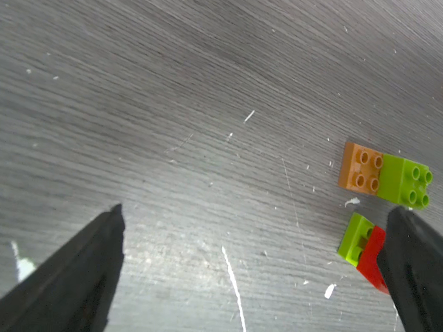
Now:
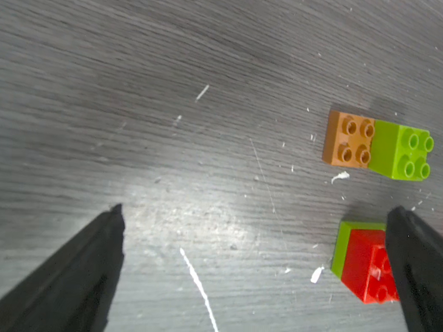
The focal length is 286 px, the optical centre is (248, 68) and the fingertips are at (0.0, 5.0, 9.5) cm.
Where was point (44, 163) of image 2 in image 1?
[132, 159]
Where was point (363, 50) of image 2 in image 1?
[373, 94]
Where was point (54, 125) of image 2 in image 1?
[142, 130]
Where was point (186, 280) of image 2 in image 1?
[224, 277]
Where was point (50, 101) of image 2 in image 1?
[143, 111]
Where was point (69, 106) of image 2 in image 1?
[155, 116]
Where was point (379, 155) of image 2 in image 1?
[386, 183]
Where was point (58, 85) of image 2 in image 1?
[150, 99]
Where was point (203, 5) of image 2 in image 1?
[255, 48]
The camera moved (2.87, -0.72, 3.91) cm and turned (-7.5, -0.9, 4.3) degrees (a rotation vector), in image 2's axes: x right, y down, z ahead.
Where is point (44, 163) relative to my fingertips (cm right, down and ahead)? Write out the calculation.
In image 1: (132, 159)
Lens distortion: small
Without the rotation = (132, 159) rotated by (7.5, 0.9, -4.3) degrees = (146, 127)
Shift in x = 146 − 44 = 102 px
Pixels from centre = 146 − 248 = -102 px
Depth = (focal length × move right − pixels from centre × move ahead) ÷ shift = (286 × 2.87 − (-102) × 3.91) ÷ 102 = (820.82 − (-398.82)) ÷ 102 = 1219.64 ÷ 102 = 12.0 cm
Right of the camera ≈ -8.7 cm
Down from the camera ≈ 3.7 cm
From the fingertips = (right, down, depth) − fingertips = (-8.7, 3.7, 12.0) − (0.0, 5.0, 9.5) = (-8.7, -1.3, 2.5) cm
Would the fingertips close on that exact spot? no
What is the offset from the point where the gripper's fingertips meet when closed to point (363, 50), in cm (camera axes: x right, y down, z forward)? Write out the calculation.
In image 1: (373, 94)
Lens distortion: small
Without the rotation = (373, 94) rotated by (7.5, 0.9, -4.3) degrees = (378, 47)
Shift in x = 378 − 363 = 15 px
Pixels from centre = 378 − 248 = 130 px
Depth = (focal length × move right − pixels from centre × move ahead) ÷ shift = (286 × 2.87 − 130 × 3.91) ÷ 15 = (820.82 − 508.3) ÷ 15 = 312.52 ÷ 15 = 20.8 cm
Right of the camera = (x − centre x) × depth ÷ focal length = (363 − 248) × 20.8 ÷ 286 = 8.4 cm
Down from the camera = (y − centre y) × depth ÷ focal length = (50 − 68) × 20.8 ÷ 286 = -1.3 cm
From the fingertips = (right, down, depth) − fingertips = (8.4, -1.3, 20.8) − (0.0, 5.0, 9.5) = (8.4, -6.3, 11.3) cm
Would the fingertips close on that exact spot? no
